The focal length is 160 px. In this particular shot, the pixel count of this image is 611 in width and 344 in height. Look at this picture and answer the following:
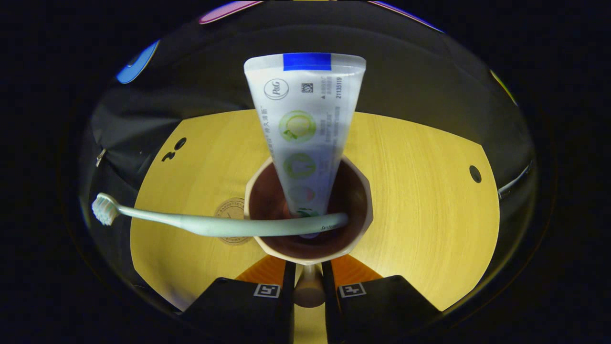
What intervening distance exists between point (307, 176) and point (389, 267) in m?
0.160

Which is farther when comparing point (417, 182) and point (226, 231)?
point (417, 182)

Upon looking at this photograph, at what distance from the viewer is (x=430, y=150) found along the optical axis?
7.94 inches

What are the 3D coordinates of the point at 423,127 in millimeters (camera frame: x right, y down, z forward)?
(237, -114, 231)

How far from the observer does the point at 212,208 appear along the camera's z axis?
0.196 metres

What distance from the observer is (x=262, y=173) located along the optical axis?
0.333 ft

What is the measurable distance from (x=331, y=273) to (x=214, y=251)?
0.568 ft

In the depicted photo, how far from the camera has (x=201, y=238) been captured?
0.172 metres

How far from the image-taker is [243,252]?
160 mm

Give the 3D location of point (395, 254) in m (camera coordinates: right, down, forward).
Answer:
(0.105, 0.105, 0.136)

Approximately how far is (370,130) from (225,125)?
304mm

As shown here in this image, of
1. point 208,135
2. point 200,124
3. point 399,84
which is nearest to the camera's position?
point 399,84

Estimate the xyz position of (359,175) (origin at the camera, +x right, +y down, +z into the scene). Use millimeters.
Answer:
(34, 0, 93)

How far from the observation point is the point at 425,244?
13.2 centimetres

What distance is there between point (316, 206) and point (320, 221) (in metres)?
0.015

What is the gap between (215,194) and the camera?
0.683ft

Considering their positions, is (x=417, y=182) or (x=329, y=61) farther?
(x=417, y=182)

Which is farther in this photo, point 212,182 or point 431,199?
point 212,182

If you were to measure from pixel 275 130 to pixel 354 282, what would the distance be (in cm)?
10.3

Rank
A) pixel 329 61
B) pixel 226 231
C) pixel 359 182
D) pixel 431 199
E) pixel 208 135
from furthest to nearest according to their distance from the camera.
pixel 208 135 → pixel 431 199 → pixel 359 182 → pixel 226 231 → pixel 329 61

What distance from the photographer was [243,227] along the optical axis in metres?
0.073

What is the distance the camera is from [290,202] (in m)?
0.109

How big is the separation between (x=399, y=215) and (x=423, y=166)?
104mm
